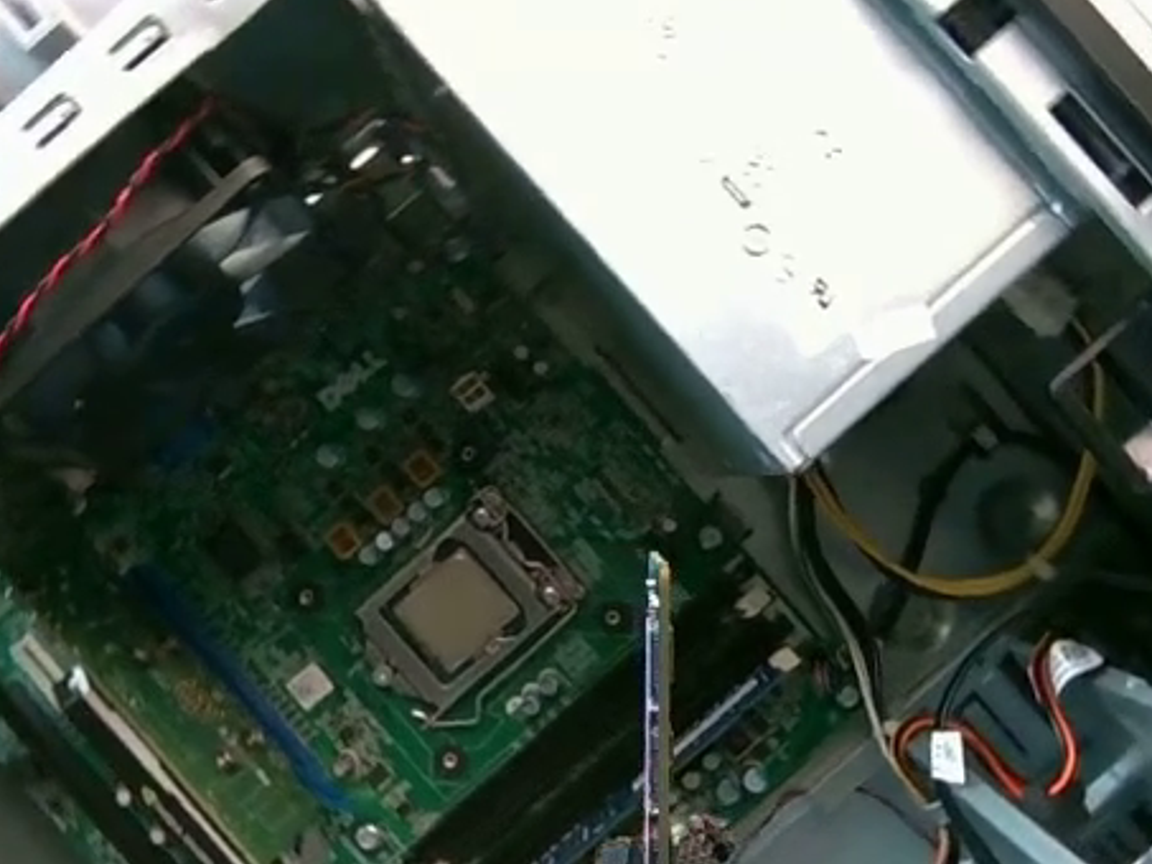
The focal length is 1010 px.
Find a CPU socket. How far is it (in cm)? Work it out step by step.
Location: (486, 590)
Edges: (392, 681), (540, 539)
Size in the image = √((540 − 392)² + (681 − 539)²) = 205 px
Actual size ≈ 7.0 cm
Depth = focal length × actual size ÷ size in the image = 1010 × 7.0 ÷ 205 = 34.5 cm
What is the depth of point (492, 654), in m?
0.343
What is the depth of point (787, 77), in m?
0.205
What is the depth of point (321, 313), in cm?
34.8
